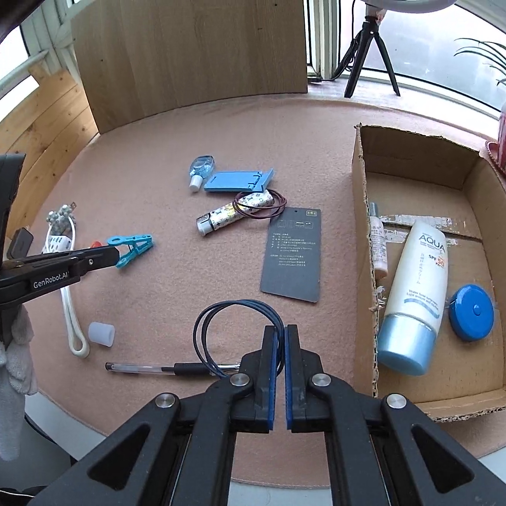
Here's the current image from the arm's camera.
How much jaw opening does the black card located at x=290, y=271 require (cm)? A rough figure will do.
5 cm

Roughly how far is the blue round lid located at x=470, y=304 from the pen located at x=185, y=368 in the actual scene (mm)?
240 mm

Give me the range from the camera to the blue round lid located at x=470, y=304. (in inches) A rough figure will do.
6 in

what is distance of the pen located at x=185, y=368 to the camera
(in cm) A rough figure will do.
17 cm

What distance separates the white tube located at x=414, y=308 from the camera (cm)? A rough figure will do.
14 cm

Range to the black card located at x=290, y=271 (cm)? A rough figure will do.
21 cm

